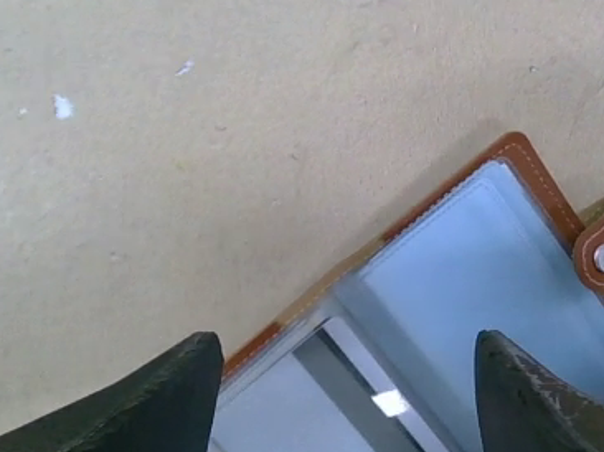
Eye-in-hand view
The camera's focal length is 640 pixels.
depth reading for point <311, 367> (cm):
21
line length point <311, 367> to point <84, 251> (cm):
8
measured depth of point <84, 251> (cm):
20
camera depth of point <263, 302> (cm):
21
point <585, 113> camera range (cm):
22
depth at point <347, 352> (cm):
21
